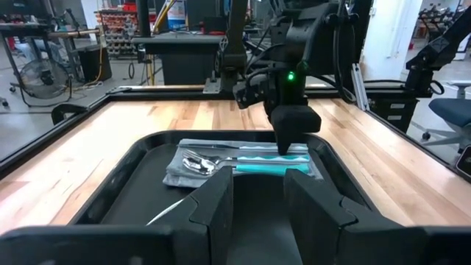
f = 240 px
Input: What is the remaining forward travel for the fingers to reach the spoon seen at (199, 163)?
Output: 24.6cm
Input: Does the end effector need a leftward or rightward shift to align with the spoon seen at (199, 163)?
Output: Left
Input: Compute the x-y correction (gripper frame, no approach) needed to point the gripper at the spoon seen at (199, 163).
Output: Left: 7.3cm; down: 11.9cm
